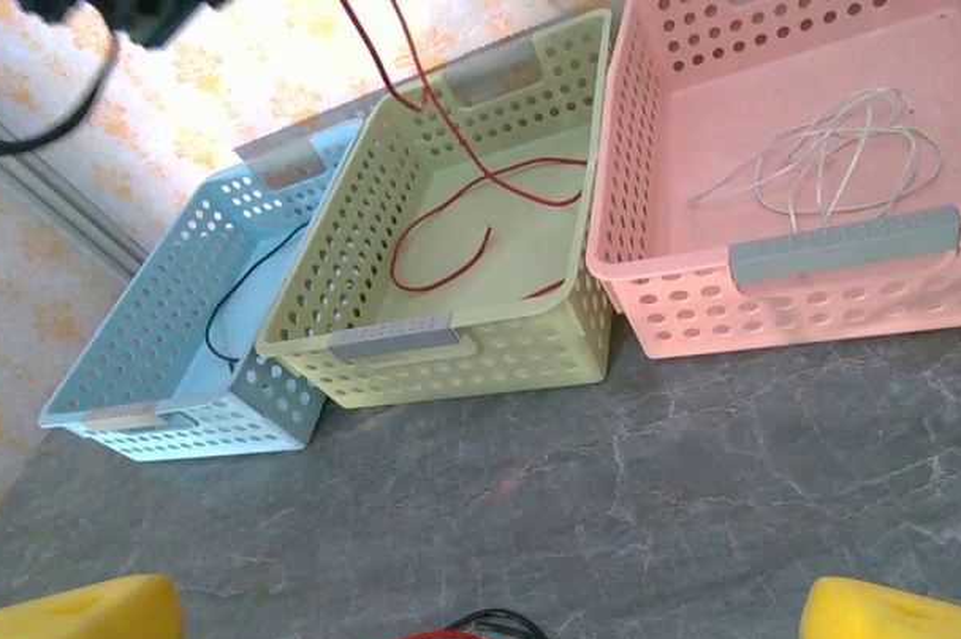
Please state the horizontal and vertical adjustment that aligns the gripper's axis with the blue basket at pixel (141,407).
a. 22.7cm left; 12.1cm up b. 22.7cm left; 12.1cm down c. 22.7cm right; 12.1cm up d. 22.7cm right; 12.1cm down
b.
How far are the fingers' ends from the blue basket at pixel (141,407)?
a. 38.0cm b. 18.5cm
a.
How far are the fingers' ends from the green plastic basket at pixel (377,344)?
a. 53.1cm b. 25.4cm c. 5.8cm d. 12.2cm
b.
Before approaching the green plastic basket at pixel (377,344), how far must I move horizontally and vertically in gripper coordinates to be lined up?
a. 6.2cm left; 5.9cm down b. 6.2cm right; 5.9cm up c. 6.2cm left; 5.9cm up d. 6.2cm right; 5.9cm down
a.
